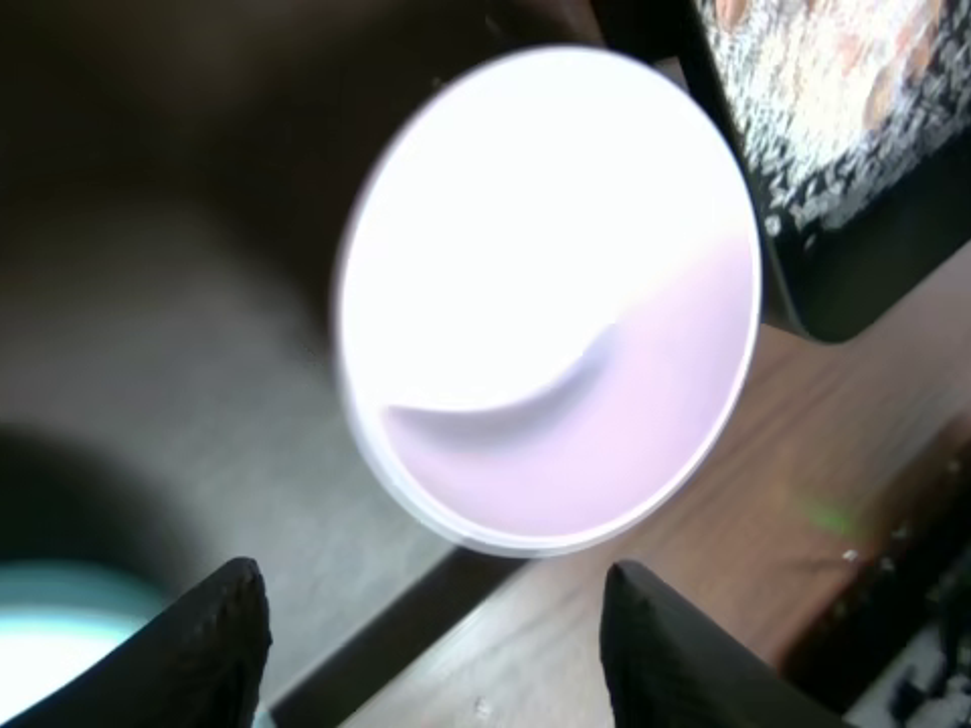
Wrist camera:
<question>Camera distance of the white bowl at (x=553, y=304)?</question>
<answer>20.7 centimetres</answer>
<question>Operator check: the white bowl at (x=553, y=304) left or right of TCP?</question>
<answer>right</answer>
